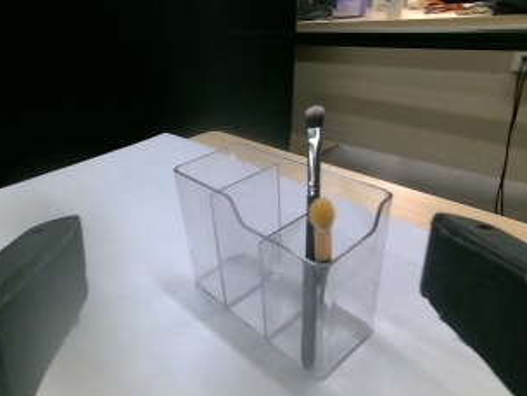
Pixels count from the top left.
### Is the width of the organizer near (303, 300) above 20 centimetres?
nope

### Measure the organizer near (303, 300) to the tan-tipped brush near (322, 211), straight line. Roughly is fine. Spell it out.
eight centimetres

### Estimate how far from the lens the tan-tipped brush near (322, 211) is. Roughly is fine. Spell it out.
thirteen centimetres

